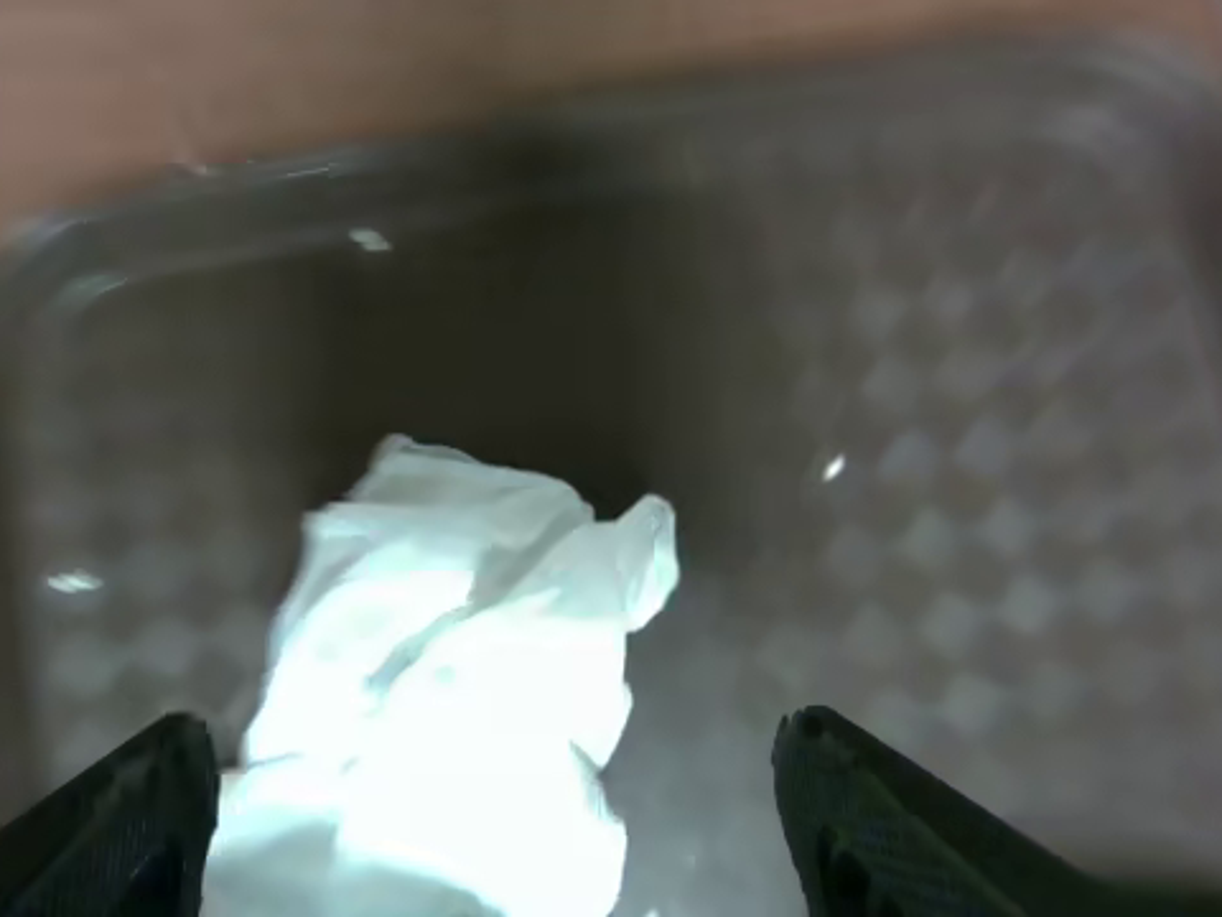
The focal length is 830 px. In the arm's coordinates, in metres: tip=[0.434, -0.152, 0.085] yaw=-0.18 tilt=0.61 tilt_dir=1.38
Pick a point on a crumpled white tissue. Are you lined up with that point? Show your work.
Crumpled white tissue: at (469, 635)
Spot straight below the gripper: (489, 691)
Offset right in the picture ≈ -0.004 m
Offset up in the picture ≈ 0.010 m
Picture right, in the arm's axes = (cos(yaw), sin(yaw)) = (cos(-0.18), sin(-0.18)) = (0.984, -0.179)
Picture up, in the arm's axes = (-sin(yaw), cos(yaw)) = (0.179, 0.984)
Move = offset right × picture right + offset up × picture up = -0.004 × (0.984, -0.179) + 0.010 × (0.179, 0.984) = (-0.002, 0.011) m
New position = tip + move = (0.434, -0.152) + (-0.002, 0.011) = (0.432, -0.141) m
Length of the move = √((-0.002)² + 0.011²) = 0.011 m
Lined up (within 0.02 m)? 0.011 < 0.02, so yes
